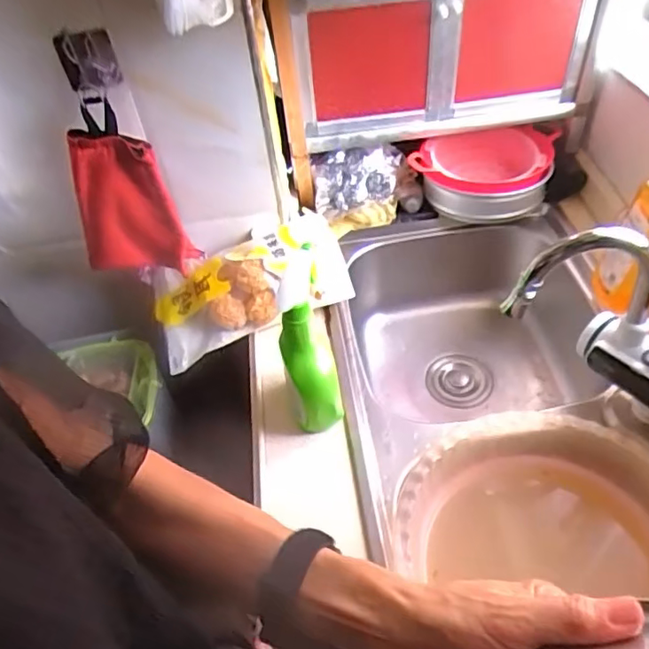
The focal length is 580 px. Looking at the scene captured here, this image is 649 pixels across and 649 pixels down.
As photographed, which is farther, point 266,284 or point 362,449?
point 266,284

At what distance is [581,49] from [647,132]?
18.9 centimetres

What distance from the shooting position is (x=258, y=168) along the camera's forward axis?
87.6cm

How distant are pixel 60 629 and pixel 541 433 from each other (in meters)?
0.613

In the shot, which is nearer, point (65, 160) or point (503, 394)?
point (65, 160)

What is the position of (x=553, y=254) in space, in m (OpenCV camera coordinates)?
(0.240, -0.073, 0.606)

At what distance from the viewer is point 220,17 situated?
63.6 centimetres

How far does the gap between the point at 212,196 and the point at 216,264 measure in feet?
0.385

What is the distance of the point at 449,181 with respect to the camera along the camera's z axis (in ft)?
3.058

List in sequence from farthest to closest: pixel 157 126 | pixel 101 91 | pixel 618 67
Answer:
pixel 618 67, pixel 157 126, pixel 101 91

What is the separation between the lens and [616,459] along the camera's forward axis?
683mm

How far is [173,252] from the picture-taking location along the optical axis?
33.99 inches

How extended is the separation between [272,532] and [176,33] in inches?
21.64

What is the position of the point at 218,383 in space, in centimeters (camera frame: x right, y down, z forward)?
(-19.3, 10.8, 105.7)

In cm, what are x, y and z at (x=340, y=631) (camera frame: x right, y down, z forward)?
(0.9, 16.7, 31.5)

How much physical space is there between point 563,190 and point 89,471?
35.57 inches

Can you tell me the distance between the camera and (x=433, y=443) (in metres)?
0.697

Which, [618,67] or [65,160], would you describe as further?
[618,67]

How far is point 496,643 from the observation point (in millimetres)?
264

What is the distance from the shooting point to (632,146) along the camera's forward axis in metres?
1.035

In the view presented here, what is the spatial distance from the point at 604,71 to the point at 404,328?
0.529 meters

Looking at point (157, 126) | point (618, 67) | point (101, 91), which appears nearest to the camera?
point (101, 91)

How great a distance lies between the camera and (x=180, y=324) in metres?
0.888
